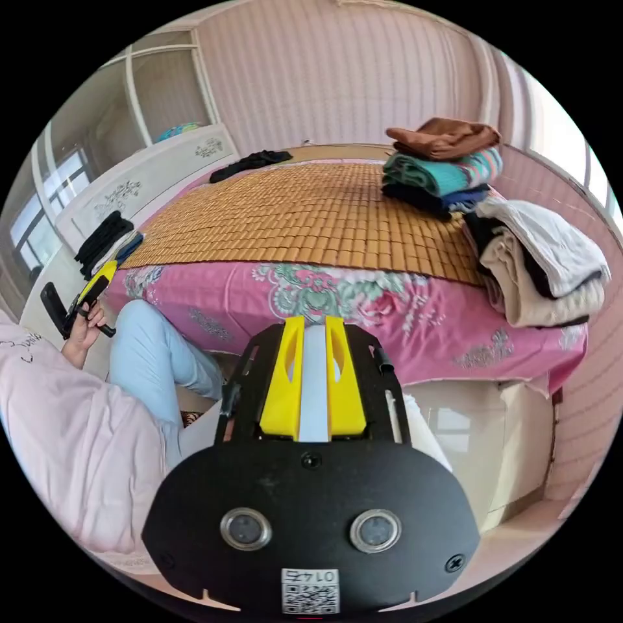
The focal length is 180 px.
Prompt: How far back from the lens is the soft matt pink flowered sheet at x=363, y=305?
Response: 26.4 centimeters

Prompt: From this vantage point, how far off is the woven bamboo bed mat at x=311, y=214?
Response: 40.2 centimeters

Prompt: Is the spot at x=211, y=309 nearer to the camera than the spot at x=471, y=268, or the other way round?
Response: the spot at x=471, y=268

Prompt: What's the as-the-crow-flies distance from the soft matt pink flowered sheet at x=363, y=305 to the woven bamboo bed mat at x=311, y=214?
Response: 28.1 centimeters

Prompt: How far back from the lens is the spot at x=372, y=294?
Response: 26.2 centimeters

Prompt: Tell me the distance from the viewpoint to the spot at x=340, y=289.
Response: 27.6 centimeters

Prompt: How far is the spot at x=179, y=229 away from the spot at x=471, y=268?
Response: 86.5 centimeters

